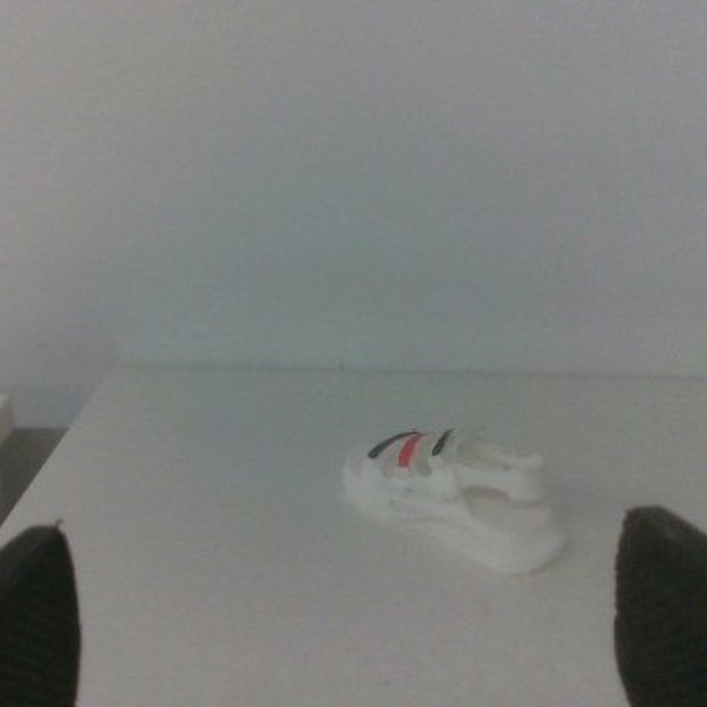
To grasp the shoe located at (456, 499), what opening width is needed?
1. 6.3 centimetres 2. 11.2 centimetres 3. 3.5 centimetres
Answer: 1
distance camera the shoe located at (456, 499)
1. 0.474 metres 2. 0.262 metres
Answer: 1
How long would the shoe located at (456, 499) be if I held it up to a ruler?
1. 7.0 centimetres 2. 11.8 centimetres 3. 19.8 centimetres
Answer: 2
